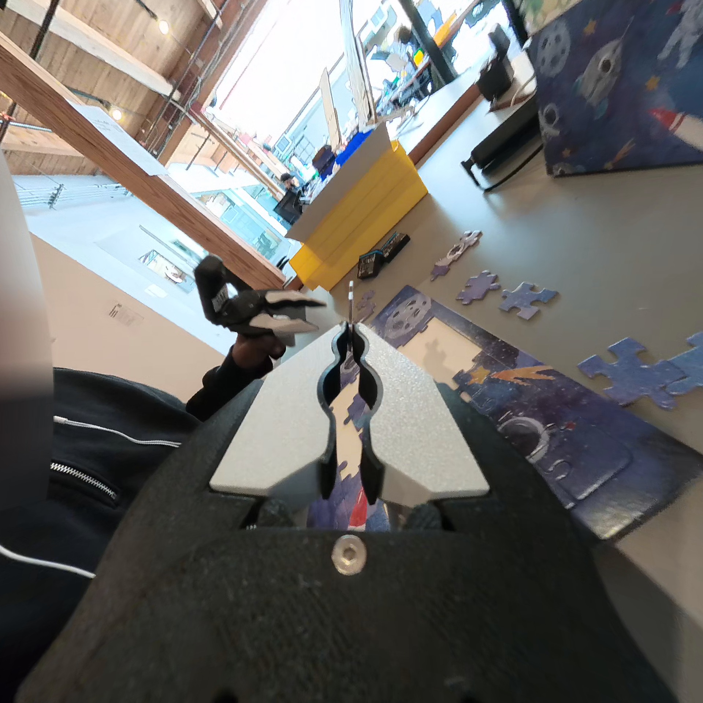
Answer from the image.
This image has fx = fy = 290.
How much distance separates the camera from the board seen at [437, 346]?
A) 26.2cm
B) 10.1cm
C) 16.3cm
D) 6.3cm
A)
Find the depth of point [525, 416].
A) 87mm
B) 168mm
B)
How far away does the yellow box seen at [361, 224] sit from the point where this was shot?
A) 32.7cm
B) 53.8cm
B)
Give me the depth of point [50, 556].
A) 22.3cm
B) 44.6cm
A)
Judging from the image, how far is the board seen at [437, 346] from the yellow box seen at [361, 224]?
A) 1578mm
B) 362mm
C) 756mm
B)
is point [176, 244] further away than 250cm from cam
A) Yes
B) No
A)
